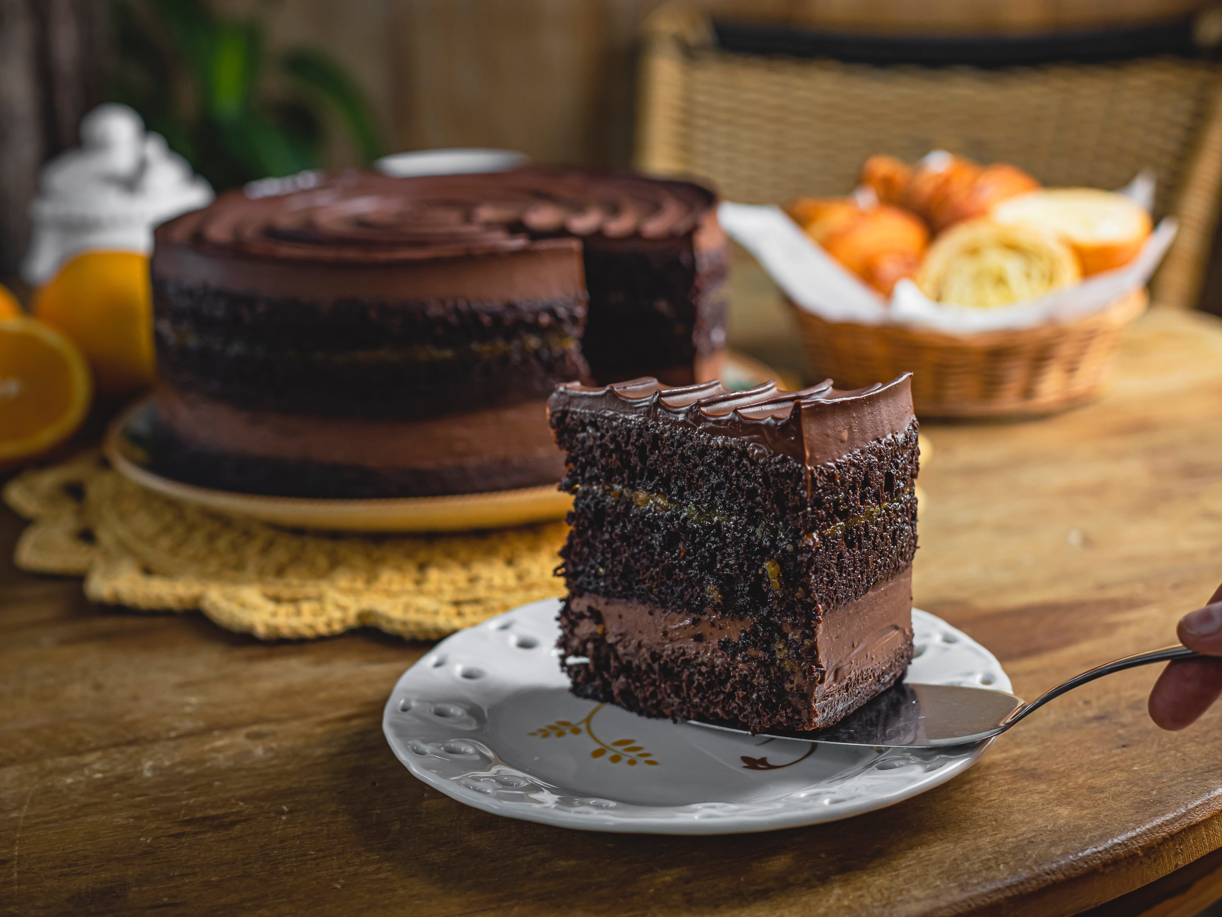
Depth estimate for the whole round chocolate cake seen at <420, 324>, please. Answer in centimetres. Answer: 68.1 cm
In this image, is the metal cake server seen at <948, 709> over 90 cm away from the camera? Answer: no
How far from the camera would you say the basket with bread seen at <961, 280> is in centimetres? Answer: 82.4 cm
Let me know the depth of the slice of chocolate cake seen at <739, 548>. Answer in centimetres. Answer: 53.8 cm
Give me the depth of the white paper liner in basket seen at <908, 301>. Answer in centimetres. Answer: 80.5 cm
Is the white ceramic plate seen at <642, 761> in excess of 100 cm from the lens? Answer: no
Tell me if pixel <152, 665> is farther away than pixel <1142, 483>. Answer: no
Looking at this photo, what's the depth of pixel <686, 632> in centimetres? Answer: 55.6 cm
